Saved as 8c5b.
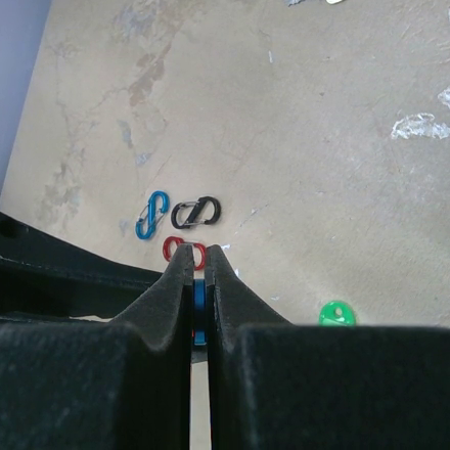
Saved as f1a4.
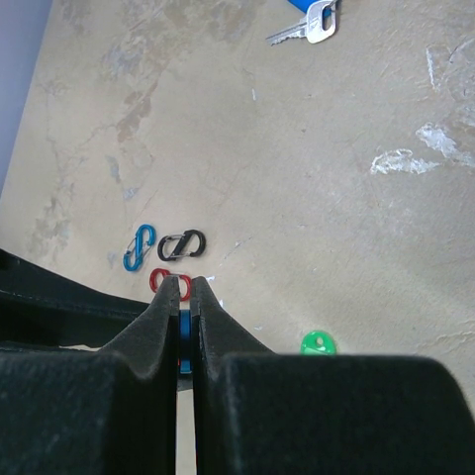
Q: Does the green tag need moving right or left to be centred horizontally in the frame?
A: Left
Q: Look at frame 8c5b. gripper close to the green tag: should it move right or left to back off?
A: Left
